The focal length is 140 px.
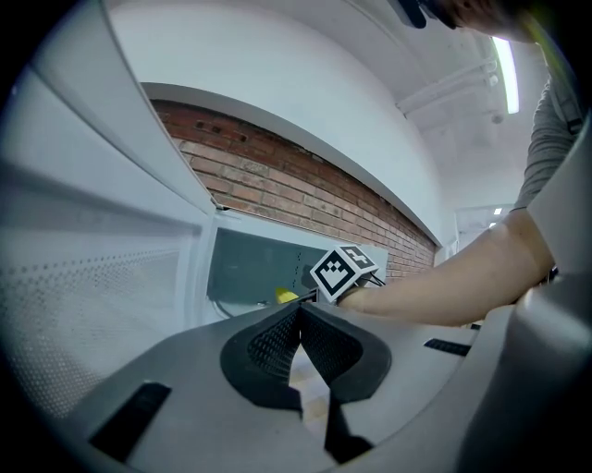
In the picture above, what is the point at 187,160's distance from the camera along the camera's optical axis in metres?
0.388

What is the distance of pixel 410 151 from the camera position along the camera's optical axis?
1.011 m

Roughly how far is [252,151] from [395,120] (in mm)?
1406

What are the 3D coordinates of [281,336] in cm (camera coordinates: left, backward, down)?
(1.0, -8.0, 6.6)

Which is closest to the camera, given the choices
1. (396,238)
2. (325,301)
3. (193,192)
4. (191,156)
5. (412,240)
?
(193,192)

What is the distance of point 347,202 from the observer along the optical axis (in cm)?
73.3

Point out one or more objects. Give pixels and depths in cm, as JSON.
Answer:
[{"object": "corn", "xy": [285, 297], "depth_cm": 33.5}]

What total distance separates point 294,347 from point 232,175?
0.540 metres

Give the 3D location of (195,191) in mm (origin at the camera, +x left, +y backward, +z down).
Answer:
(81, -96, -36)

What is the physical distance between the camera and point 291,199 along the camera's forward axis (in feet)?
1.904

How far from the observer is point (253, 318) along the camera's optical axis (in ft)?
0.266

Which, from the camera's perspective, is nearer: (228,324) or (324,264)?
(228,324)

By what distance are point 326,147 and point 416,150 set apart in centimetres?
149.6

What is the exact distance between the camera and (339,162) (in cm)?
61.1

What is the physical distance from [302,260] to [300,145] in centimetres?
52.6

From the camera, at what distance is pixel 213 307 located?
268mm

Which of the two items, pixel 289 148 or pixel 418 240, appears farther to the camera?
pixel 418 240

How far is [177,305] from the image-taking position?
112 mm
